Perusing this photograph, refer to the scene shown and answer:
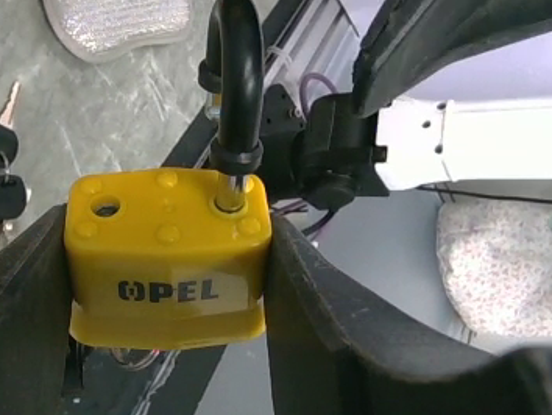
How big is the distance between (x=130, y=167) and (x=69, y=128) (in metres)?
0.063

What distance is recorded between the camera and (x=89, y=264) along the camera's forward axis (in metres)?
0.123

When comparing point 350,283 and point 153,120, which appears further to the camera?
point 153,120

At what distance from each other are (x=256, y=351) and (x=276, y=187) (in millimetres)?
154

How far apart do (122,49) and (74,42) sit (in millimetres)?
43

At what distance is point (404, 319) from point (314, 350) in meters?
0.014

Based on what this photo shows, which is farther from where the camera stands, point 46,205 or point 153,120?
point 153,120

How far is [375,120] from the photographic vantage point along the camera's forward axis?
1.612 feet

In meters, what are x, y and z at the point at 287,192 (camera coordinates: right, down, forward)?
(0.009, -0.014, 0.554)

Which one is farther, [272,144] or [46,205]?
[272,144]

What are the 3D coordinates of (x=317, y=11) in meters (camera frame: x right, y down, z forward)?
(0.049, -0.233, 0.721)

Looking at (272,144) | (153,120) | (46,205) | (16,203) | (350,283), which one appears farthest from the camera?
(272,144)

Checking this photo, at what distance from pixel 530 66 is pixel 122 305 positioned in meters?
0.728

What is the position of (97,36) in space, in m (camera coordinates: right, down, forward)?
(-0.135, -0.129, 0.441)

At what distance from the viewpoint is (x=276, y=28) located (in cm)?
66.0

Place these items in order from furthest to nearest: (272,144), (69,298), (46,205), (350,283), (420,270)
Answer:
(420,270)
(272,144)
(46,205)
(69,298)
(350,283)

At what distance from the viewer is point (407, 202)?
868 millimetres

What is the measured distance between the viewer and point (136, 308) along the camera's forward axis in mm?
132

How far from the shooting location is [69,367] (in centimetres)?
41.9

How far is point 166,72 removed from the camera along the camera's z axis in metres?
0.517

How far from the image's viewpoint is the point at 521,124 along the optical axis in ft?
1.472

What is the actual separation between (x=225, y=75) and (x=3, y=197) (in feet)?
1.014

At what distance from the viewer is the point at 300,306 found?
97 mm
